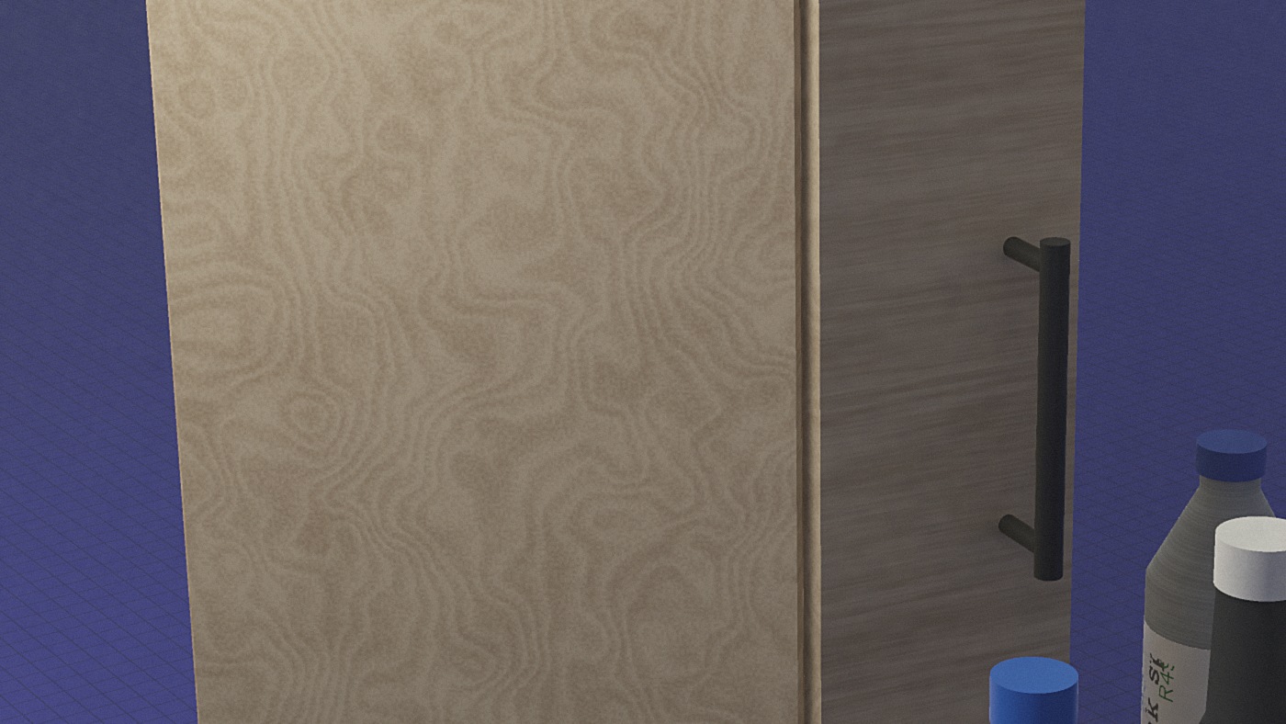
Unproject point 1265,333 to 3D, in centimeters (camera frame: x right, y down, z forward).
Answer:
(41.7, -1.9, 216.3)

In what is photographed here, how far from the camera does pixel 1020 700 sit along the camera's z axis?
1089 millimetres

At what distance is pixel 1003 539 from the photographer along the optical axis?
122.6 cm

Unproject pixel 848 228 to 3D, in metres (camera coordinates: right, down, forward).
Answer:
(0.074, -0.048, 1.158)

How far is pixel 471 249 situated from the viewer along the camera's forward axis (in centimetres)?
118.0

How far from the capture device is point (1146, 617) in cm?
140.7

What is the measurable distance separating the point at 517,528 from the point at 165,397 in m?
0.915

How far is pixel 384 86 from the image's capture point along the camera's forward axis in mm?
1165

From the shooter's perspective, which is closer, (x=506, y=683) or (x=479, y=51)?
(x=479, y=51)

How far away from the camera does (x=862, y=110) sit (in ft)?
3.761

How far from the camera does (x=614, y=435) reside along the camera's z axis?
1.194m

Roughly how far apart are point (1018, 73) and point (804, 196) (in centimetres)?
9.0

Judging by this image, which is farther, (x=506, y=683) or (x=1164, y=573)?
(x=1164, y=573)

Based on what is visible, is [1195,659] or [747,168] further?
[1195,659]

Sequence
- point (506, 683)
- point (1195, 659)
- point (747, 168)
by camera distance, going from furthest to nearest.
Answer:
1. point (1195, 659)
2. point (506, 683)
3. point (747, 168)

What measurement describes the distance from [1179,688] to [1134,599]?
0.352 meters

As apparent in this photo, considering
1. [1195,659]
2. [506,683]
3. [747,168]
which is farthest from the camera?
[1195,659]

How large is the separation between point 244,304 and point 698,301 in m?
0.171

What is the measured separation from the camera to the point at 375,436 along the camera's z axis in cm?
121.0

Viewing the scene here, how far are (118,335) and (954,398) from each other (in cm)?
111.9

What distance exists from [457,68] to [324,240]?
84 millimetres

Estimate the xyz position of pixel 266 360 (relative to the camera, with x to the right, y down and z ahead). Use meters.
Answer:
(-0.141, -0.001, 1.207)

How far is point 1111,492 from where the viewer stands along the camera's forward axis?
1.893 meters
